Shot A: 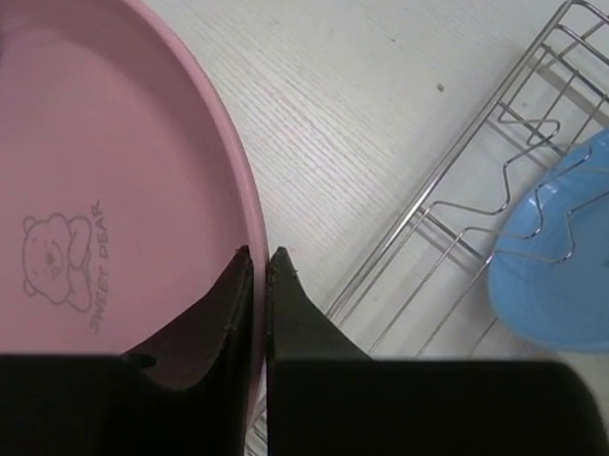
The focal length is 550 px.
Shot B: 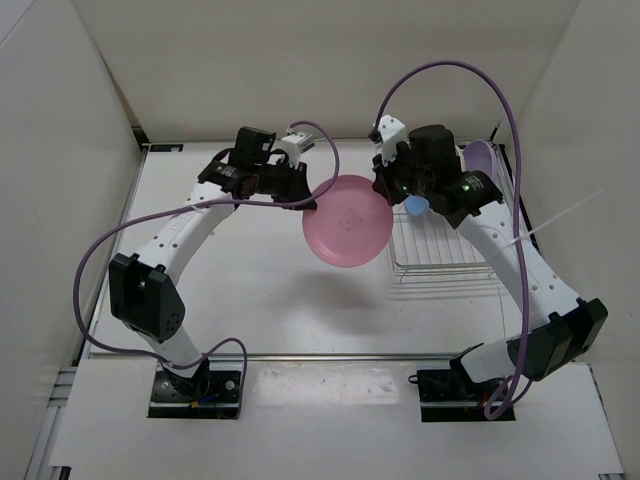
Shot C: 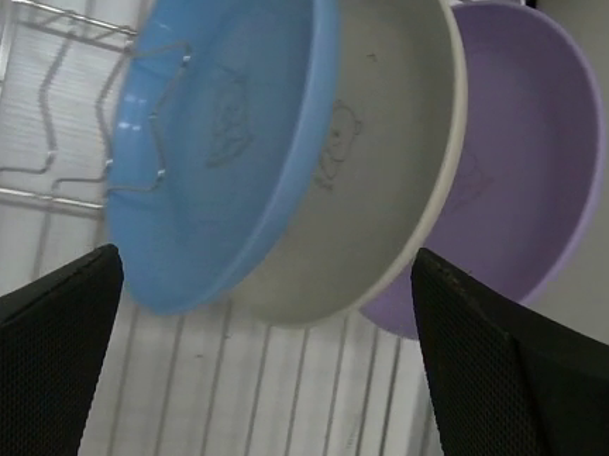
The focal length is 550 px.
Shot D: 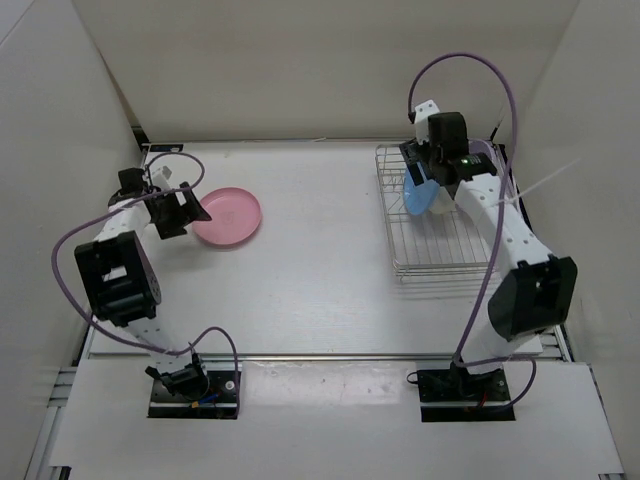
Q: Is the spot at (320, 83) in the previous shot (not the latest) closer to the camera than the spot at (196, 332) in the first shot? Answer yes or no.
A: No.
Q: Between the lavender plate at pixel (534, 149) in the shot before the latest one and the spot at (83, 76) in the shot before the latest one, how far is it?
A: Approximately 0.269 metres.
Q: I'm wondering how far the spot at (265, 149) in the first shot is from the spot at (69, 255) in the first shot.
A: Approximately 0.257 metres.
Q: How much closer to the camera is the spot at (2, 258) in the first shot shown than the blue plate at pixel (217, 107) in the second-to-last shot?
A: 0.077 metres.
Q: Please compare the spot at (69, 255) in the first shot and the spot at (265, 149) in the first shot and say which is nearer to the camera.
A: The spot at (69, 255) in the first shot.
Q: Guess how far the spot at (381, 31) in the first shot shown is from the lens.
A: Approximately 0.448 metres.
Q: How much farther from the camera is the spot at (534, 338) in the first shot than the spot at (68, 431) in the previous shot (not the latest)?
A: 0.218 metres.
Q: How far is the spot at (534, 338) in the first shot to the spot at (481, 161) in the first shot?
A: Approximately 0.167 metres.
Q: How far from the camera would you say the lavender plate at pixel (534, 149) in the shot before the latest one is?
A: Approximately 0.292 metres.
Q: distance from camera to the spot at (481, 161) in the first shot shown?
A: Approximately 0.449 metres.
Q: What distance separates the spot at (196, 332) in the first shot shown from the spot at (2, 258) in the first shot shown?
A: Approximately 0.153 metres.
